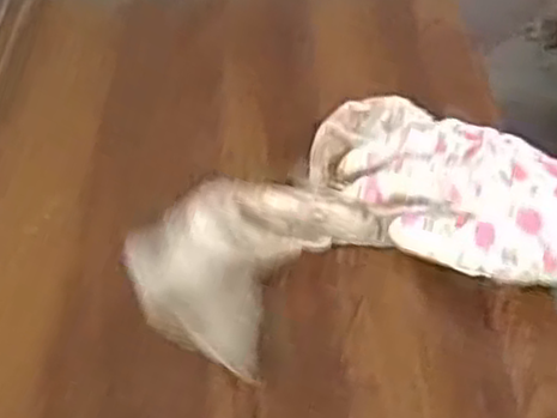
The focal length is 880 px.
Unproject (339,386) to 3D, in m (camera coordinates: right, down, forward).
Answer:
(0.029, 0.083, 0.413)

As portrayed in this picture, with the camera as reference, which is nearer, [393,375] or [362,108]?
[393,375]

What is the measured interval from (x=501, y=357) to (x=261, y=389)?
0.119 meters

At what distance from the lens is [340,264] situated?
476 mm

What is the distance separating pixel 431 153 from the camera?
45.4cm

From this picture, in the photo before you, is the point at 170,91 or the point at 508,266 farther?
the point at 170,91

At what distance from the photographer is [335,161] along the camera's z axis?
515 millimetres

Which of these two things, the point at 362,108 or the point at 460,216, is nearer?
the point at 460,216

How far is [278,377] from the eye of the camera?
0.414 m

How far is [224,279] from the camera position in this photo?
1.464 feet

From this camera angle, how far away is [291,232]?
0.477 metres

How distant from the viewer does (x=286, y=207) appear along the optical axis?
18.01 inches

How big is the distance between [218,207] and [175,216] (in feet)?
0.079

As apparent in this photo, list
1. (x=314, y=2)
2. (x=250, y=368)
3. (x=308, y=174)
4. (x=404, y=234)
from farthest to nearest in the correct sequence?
1. (x=314, y=2)
2. (x=308, y=174)
3. (x=404, y=234)
4. (x=250, y=368)

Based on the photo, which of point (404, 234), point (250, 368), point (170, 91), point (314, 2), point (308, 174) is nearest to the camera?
point (250, 368)

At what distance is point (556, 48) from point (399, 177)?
1614 millimetres

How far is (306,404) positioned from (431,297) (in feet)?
0.323

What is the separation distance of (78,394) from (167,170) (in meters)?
0.176

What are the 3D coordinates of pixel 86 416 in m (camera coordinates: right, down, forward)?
(-0.087, 0.094, 0.407)

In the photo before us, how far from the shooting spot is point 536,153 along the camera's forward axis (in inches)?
17.66

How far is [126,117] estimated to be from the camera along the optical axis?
602 millimetres

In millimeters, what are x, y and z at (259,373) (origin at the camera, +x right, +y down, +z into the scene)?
(-9, 77, 415)
